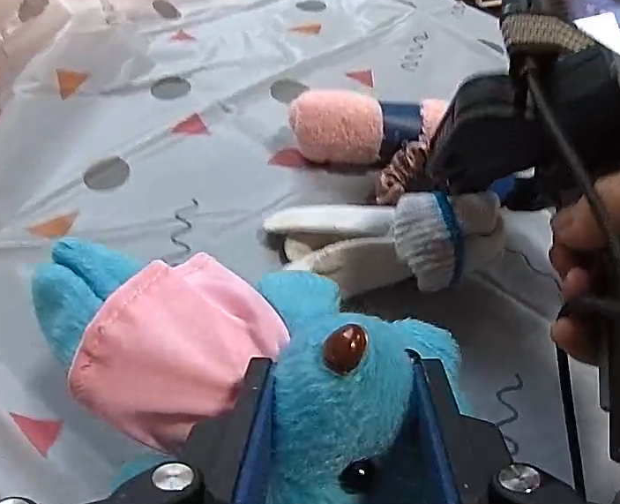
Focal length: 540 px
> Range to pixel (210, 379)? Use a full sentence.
Along the camera's viewing axis, pixel (210, 379) is 0.133 m out.
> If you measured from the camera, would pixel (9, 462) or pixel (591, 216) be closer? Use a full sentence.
Checking pixel (9, 462) against pixel (591, 216), the one with less depth is pixel (591, 216).
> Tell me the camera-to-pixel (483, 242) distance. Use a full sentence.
The camera is separated from pixel (483, 242) by 0.261 m.
